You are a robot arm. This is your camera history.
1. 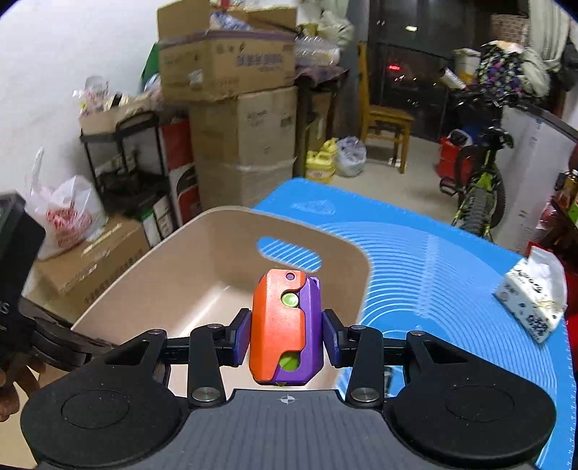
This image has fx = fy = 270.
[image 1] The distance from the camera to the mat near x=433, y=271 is 0.412 metres.
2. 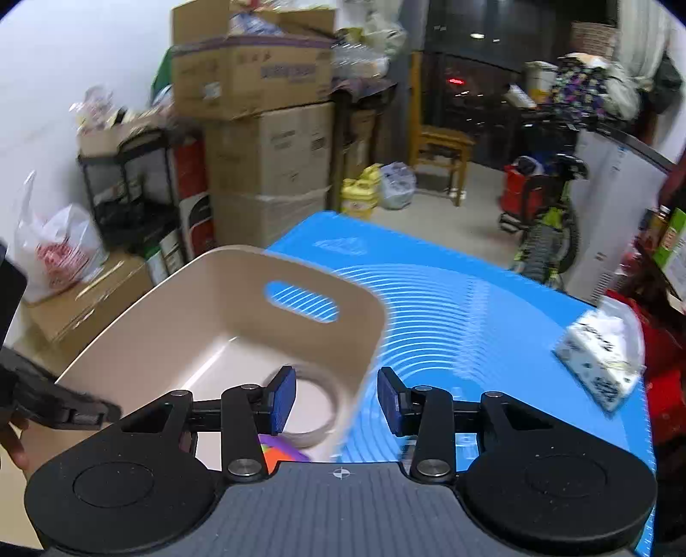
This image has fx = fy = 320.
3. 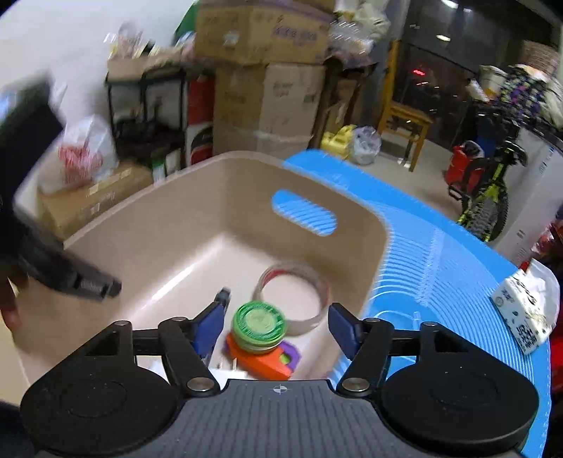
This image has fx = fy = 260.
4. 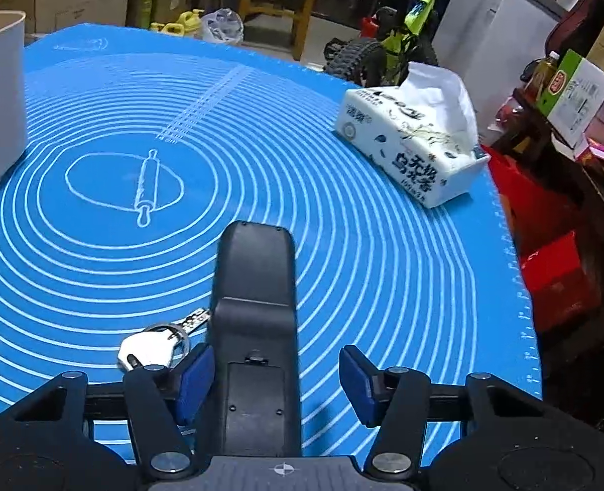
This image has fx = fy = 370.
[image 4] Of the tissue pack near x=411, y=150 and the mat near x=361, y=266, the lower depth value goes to the mat.
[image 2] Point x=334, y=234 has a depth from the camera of 0.586 metres.
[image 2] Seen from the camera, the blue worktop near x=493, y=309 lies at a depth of 0.460 metres.
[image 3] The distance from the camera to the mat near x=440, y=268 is 0.385 metres.
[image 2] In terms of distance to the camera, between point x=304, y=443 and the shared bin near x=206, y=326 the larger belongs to the shared bin near x=206, y=326.
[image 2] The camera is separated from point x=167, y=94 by 0.833 metres.
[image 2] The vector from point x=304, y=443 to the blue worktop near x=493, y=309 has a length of 0.348 metres.
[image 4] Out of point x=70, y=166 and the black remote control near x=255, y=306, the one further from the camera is point x=70, y=166.
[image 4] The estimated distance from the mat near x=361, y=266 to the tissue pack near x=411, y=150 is 0.128 metres.
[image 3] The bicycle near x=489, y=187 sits 0.742 metres from the camera.
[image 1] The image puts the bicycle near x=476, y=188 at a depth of 0.626 metres.
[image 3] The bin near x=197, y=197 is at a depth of 0.280 metres.
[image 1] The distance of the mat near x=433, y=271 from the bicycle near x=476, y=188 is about 0.425 metres.
